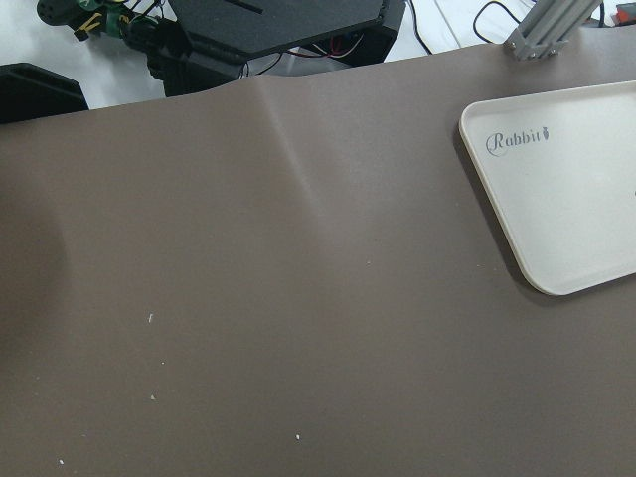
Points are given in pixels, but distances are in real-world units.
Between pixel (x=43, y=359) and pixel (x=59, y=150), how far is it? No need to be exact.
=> ~18 cm
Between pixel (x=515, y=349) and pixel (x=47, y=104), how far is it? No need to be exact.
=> ~47 cm
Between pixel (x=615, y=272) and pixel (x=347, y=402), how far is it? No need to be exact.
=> ~31 cm
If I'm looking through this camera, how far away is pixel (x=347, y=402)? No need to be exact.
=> ~37 cm
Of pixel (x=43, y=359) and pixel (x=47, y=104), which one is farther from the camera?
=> Pixel (x=47, y=104)
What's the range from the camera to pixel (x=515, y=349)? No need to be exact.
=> ~42 cm
